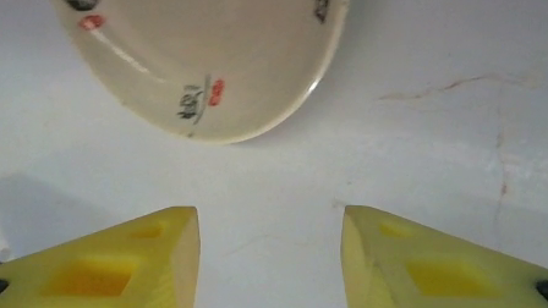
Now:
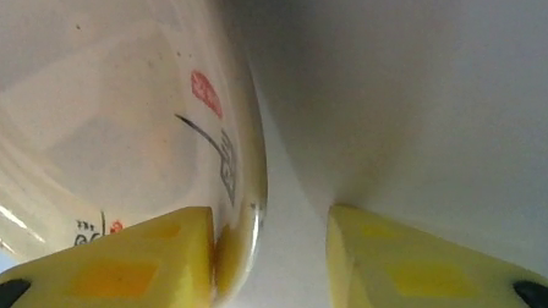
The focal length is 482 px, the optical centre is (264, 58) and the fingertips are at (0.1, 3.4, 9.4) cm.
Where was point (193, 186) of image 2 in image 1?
[286, 34]
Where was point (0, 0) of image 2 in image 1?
out of view
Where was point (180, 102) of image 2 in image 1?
out of view
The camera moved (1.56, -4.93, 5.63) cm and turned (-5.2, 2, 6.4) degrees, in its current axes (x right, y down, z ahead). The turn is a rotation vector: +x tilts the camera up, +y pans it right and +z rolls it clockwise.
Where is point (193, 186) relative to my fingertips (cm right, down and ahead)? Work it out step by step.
In image 1: (286, 34)
Lens distortion: small
Without the rotation = (286, 34) rotated by (5.2, -2, -6.4) degrees = (264, -11)
Disparity in y = -11 - 186 = -197 px
Pixels from centre = -11 - 58 = -69 px
Depth = (focal length · move down - pixels from centre · move ahead) / disparity = (482 · (-4.93) - (-69) · 5.63) / (-197) = (-2376.26 - (-388.47)) / (-197) = -1987.79 / (-197) = 10.1 cm
Right of the camera = (x - centre x) · depth / focal length = (193 - 264) · 10.1 / 482 = -1.5 cm
Down from the camera = (y - centre y) · depth / focal length = (186 - 58) · 10.1 / 482 = 2.7 cm
From the fingertips = (right, down, depth) - fingertips = (-1.5, 2.7, 10.1) - (0.1, 3.4, 9.4) = (-1.6, -0.7, 0.7) cm
Between the fingers? maybe
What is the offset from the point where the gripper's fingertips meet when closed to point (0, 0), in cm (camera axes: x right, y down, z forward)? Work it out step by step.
In image 1: out of view, so can't triangulate
Estimated depth ≈ 11.1 cm
Right of the camera = (x - centre x) · depth / focal length = (0 - 264) · 11.1 / 482 = -6.1 cm
Down from the camera = (y - centre y) · depth / focal length = (0 - 58) · 11.1 / 482 = -1.3 cm
From the fingertips = (right, down, depth) - fingertips = (-6.1, -1.3, 11.1) - (0.1, 3.4, 9.4) = (-6.2, -4.7, 1.7) cm
Between the fingers? no
